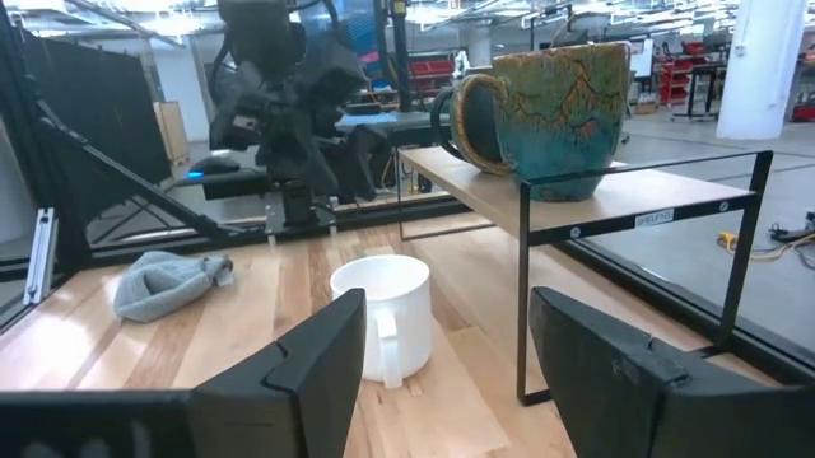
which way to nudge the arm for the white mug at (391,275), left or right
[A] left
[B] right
[A]
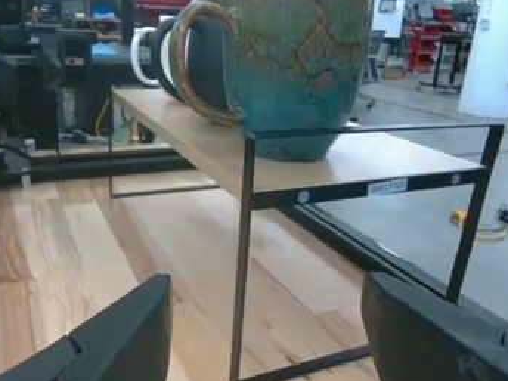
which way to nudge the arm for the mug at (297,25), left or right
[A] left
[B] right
[B]
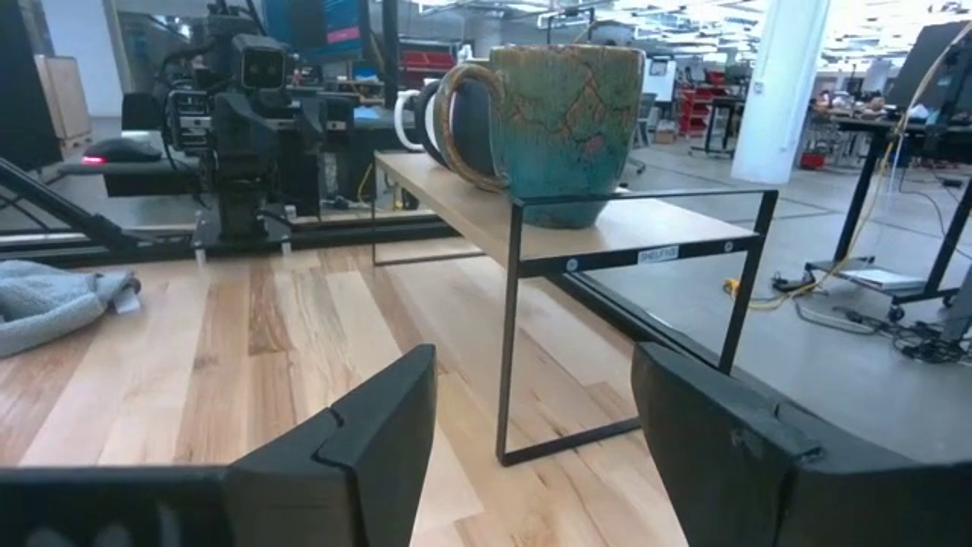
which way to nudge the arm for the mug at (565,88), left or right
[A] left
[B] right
[B]
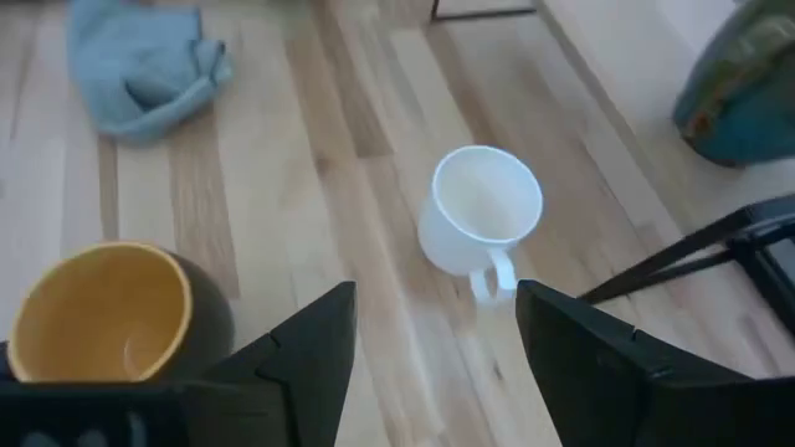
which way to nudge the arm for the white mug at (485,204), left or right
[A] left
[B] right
[B]
